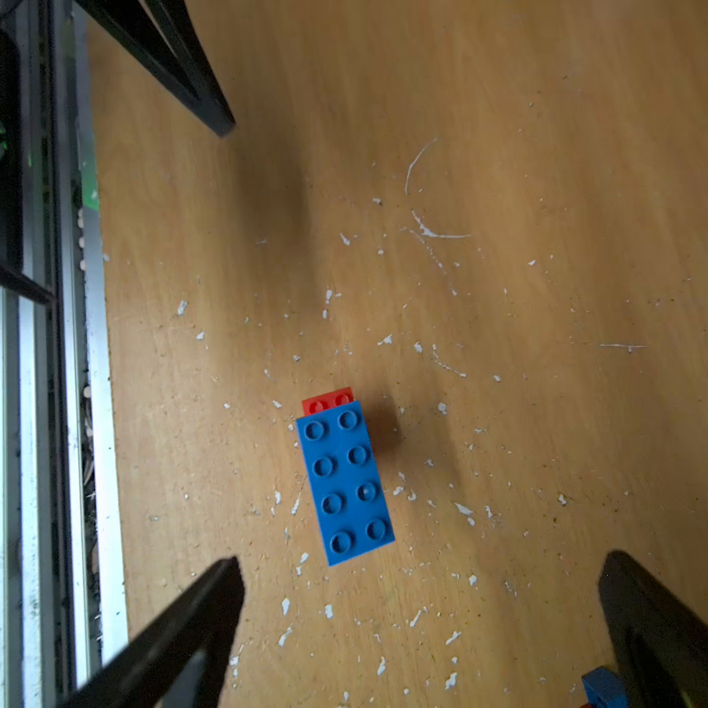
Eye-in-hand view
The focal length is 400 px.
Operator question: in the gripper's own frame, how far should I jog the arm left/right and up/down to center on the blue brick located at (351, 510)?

left: 3cm and down: 5cm

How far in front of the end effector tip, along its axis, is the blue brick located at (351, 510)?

7cm

